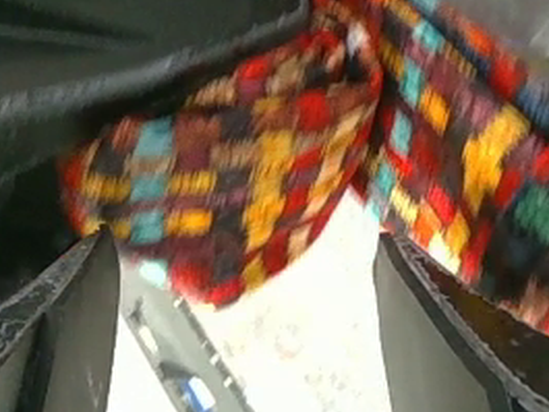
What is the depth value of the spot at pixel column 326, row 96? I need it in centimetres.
14.8 centimetres
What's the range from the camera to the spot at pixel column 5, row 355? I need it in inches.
3.6 inches
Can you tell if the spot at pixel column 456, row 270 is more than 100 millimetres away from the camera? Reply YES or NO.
YES
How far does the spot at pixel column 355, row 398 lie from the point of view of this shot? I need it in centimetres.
25.1 centimetres
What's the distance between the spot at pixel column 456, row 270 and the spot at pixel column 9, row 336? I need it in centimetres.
9.4 centimetres
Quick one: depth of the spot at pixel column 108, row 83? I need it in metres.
0.135 metres
